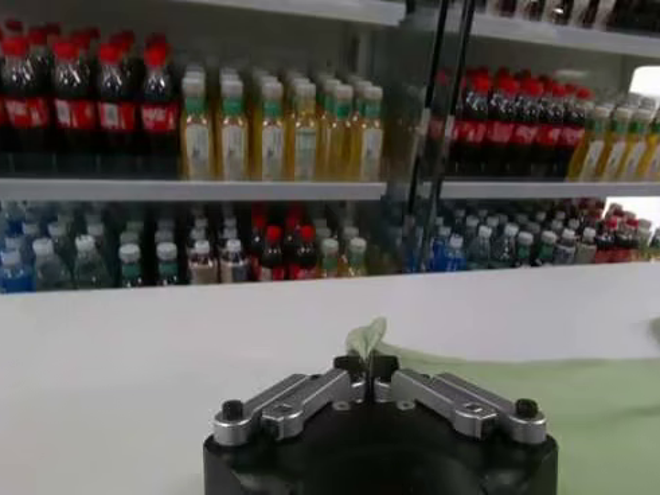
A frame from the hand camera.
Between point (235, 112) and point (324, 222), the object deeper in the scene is point (324, 222).
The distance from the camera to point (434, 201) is 93.2 cm.
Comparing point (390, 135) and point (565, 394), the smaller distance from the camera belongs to point (565, 394).
